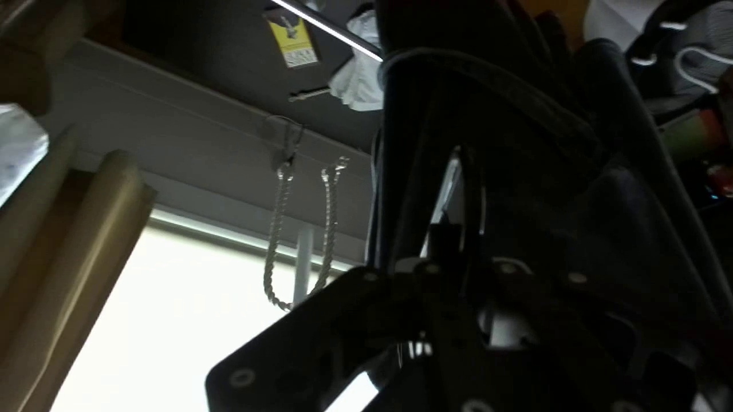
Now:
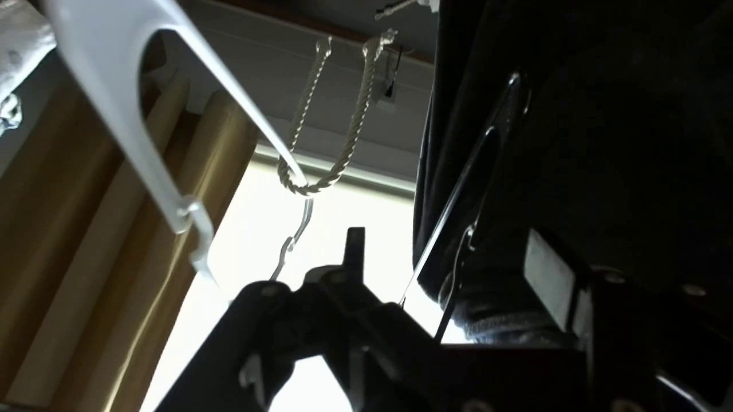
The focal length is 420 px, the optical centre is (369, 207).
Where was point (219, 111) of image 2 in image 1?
[117, 174]
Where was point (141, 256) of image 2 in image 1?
[5, 339]
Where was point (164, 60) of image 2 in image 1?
[47, 106]
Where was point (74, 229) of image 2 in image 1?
out of view
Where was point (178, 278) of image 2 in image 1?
[53, 365]
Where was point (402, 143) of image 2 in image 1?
[300, 213]
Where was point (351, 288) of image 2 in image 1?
on the gripper
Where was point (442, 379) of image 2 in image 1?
on the gripper
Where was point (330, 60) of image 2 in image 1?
[231, 124]
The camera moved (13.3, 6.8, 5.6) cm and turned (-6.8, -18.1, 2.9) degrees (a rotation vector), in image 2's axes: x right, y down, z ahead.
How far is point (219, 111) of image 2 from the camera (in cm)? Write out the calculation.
Same point in image 1: (117, 174)
Lens distortion: small
With the camera's turn undone = (117, 174) rotated by (6.8, 18.1, -2.9) degrees = (269, 138)
Parallax in x = 269 − 219 = 50 px
Pixels from centre = 269 − 369 = -100 px
Depth = (focal length × move right − pixels from centre × move ahead) / parallax = (420 × 13.3 − (-100) × 5.6) / 50 = (5586 − (-560)) / 50 = 6146 / 50 = 122.9 cm
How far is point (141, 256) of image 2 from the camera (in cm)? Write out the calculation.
Same point in image 1: (5, 339)
Lens distortion: small
With the camera's turn undone = (5, 339) rotated by (6.8, 18.1, -2.9) degrees = (203, 279)
Parallax in x = 203 − 141 = 62 px
Pixels from centre = 203 − 369 = -166 px
Depth = (focal length × move right − pixels from centre × move ahead) / parallax = (420 × 13.3 − (-166) × 5.6) / 62 = (5586 − (-929.6)) / 62 = 6515.6 / 62 = 105.1 cm
